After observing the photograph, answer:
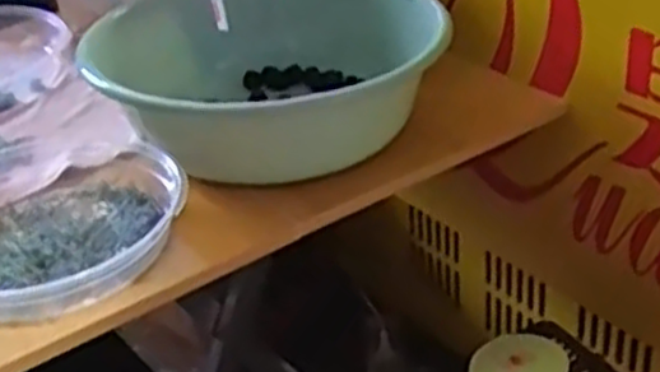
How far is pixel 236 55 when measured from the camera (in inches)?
41.49

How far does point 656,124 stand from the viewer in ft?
2.77

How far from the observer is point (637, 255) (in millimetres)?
935

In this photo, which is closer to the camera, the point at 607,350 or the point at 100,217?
the point at 100,217

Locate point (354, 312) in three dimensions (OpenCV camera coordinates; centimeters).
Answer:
(4.3, 21.8, 161.9)

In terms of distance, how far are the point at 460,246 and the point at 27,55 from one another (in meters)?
0.74

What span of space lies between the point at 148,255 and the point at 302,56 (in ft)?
1.32

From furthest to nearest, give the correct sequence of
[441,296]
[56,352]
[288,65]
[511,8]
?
[441,296], [288,65], [511,8], [56,352]

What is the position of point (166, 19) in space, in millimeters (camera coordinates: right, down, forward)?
(-175, -178, 1022)

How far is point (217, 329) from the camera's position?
1088 mm

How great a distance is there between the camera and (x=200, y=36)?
1.00 metres

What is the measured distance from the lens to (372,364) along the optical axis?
158.2 cm

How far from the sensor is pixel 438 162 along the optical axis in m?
0.91

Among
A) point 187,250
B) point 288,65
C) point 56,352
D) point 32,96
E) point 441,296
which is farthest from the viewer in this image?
point 441,296

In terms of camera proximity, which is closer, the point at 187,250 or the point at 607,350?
the point at 187,250

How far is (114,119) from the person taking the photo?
3.824 feet

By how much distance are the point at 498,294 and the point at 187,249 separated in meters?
0.69

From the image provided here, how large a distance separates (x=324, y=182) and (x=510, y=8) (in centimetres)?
27.6

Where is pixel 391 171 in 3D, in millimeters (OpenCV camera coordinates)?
(59, -14, 902)

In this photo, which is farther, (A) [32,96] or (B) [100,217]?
(A) [32,96]

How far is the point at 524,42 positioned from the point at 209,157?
1.156 feet

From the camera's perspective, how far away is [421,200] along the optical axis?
4.494 feet

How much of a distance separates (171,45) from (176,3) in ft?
0.21
